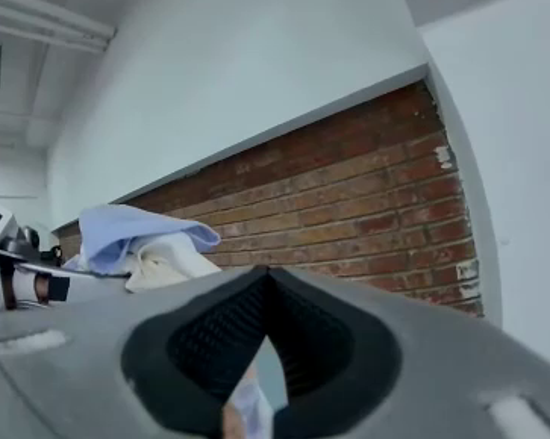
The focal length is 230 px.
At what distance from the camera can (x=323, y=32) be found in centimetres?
48.1

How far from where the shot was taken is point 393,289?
2.155 feet

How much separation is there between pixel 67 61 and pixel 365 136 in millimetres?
3051

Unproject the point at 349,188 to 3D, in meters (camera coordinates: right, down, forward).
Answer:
(0.223, -0.087, 0.673)

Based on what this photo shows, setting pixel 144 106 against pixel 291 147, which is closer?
pixel 291 147

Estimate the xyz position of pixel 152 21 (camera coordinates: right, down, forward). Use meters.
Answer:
(-0.731, -1.112, 0.903)

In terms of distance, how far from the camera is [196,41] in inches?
28.91

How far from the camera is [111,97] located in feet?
4.028

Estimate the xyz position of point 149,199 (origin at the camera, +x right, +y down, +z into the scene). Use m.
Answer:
(-0.750, -0.094, 1.271)

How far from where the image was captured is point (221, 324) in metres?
0.085

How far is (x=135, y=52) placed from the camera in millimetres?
1015

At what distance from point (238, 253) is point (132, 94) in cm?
108.0

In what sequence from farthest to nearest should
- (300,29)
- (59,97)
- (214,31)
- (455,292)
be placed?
(59,97) → (214,31) → (455,292) → (300,29)

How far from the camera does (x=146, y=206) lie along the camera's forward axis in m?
1.306

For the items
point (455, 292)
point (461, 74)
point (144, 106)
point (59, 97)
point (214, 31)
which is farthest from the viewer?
point (59, 97)

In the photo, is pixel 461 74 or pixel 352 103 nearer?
pixel 461 74

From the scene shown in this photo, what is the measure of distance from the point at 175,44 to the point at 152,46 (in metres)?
0.256

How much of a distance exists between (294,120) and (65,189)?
2995 millimetres

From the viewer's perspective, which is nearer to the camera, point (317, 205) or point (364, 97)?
point (364, 97)

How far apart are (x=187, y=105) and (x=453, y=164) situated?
36.88 inches

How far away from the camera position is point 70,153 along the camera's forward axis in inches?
77.26

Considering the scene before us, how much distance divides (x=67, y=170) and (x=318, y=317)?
3.189 meters

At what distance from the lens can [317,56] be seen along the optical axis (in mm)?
506
